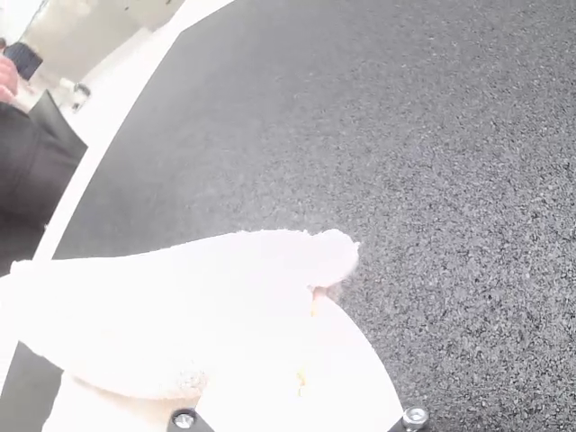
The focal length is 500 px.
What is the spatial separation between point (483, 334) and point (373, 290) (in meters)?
0.072

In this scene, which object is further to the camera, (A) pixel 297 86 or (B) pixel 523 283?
(A) pixel 297 86

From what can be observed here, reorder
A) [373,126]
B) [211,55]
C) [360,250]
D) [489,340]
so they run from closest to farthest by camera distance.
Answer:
[489,340] < [360,250] < [373,126] < [211,55]

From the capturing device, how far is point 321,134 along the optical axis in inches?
14.14

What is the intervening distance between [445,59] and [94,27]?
19.404 feet

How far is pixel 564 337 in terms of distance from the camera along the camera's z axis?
17.1 centimetres

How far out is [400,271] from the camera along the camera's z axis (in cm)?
25.0

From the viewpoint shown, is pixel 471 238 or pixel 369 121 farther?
pixel 369 121

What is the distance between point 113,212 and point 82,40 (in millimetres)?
5759

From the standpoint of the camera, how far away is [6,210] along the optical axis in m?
0.965

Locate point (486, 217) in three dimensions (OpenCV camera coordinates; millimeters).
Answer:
(94, -4, 229)

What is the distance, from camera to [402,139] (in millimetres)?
299

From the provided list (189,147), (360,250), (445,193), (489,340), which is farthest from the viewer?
(189,147)

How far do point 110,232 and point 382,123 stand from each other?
36.1 cm

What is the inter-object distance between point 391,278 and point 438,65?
0.157 meters

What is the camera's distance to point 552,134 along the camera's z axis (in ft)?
0.730

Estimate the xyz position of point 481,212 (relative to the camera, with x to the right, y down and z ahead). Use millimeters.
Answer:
(93, -6, 232)

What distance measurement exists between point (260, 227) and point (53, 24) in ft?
20.106

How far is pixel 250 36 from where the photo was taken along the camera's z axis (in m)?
0.576

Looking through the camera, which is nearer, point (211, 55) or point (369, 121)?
point (369, 121)

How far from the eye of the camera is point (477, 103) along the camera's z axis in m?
0.270

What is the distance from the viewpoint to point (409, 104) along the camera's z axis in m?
0.311

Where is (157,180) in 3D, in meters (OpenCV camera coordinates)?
(-0.149, -0.049, 0.524)
